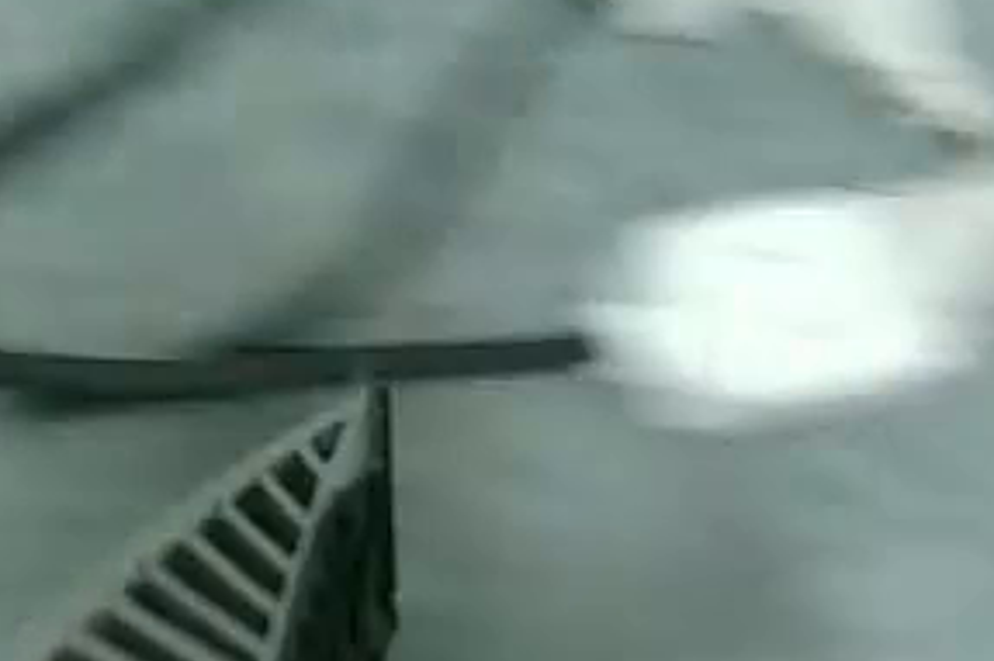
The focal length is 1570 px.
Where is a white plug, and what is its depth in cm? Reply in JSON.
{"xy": [770, 309], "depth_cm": 19.6}
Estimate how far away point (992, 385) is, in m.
0.224
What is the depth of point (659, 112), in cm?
21.2
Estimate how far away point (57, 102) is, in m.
0.165
